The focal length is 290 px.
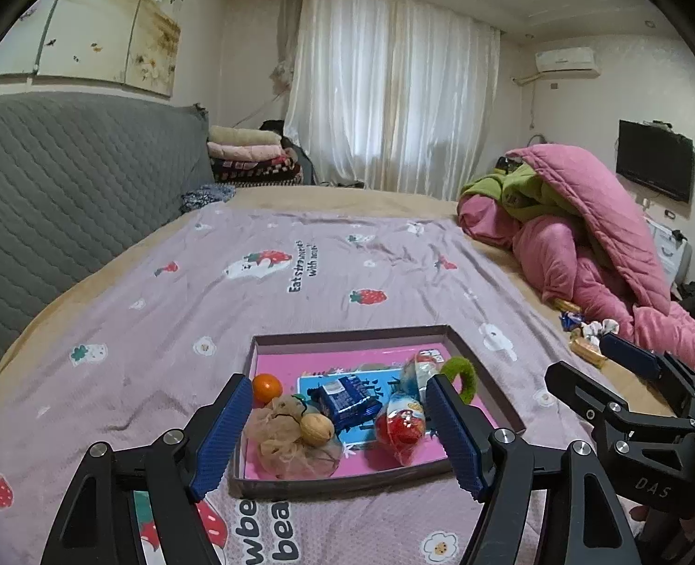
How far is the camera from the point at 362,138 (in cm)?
256.5

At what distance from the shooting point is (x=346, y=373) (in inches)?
14.61

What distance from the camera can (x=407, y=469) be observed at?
0.704 ft

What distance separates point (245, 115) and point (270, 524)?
2.944 metres

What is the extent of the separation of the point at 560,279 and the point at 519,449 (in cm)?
68.9

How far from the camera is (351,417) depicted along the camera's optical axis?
28.3 cm

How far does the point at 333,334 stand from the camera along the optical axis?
412 mm

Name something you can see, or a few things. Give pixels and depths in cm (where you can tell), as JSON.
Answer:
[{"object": "blue snack packet", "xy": [346, 398], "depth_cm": 29.6}, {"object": "walnut", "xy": [317, 428], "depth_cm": 24.6}, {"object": "beige mesh bag", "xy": [281, 441]}, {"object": "shallow box", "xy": [346, 339], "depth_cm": 41.7}, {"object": "lilac sheet", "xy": [253, 308], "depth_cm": 49.1}]

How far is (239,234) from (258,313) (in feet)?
1.372

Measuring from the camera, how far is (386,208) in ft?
4.165

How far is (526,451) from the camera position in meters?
0.061

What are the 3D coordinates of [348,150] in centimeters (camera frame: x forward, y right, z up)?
(258.7, 1.5, 128.8)

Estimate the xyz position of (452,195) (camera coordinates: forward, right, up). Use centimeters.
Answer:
(294.0, 115.8, 97.8)

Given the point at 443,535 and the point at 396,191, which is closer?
the point at 443,535

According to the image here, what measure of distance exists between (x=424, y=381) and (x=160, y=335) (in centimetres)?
39.6

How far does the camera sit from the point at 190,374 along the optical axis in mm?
329

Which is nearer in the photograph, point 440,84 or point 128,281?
point 128,281

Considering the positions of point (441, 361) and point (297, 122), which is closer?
point (441, 361)
